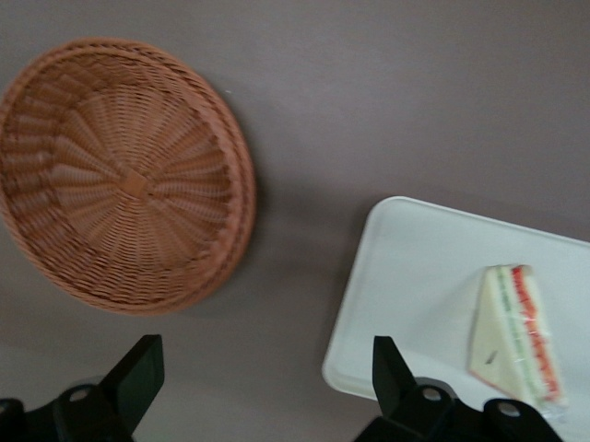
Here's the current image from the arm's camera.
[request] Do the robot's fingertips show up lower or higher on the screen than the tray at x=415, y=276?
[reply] Lower.
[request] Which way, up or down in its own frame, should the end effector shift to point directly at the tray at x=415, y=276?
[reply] Down.
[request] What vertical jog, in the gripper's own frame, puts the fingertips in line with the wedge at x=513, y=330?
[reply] Down: 90 millimetres.
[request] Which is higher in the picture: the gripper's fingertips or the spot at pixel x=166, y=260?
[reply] The spot at pixel x=166, y=260.
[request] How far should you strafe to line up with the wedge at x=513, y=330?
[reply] Right: 238 millimetres.
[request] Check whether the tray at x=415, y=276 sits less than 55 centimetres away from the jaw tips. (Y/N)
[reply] Y.
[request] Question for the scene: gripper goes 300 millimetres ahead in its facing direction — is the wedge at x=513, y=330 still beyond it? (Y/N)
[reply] N.
